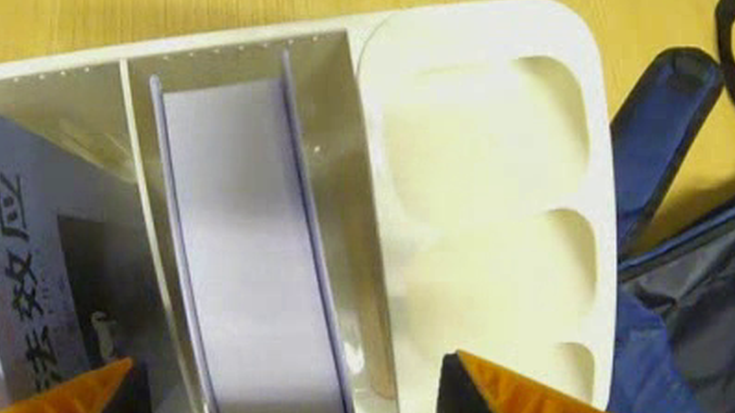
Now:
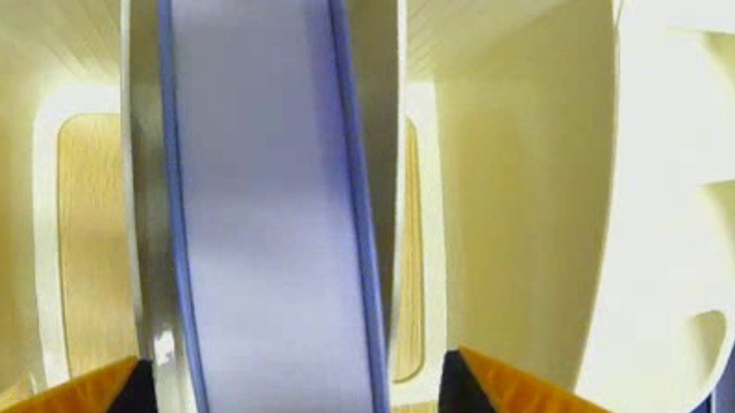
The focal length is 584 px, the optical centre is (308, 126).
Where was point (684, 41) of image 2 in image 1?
[470, 76]
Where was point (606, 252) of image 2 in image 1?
[402, 306]
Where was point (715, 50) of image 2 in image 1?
[533, 73]
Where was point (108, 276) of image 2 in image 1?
hidden
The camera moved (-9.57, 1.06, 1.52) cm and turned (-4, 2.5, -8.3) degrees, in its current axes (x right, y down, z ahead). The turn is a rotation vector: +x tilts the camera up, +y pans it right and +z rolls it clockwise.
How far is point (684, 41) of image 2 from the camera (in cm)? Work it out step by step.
In image 1: (470, 76)
Lens distortion: too large to triangulate
Depth ≈ 20.1 cm
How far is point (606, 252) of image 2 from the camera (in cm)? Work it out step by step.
In image 1: (402, 306)
Lens distortion: too large to triangulate
Depth ≈ 19.4 cm
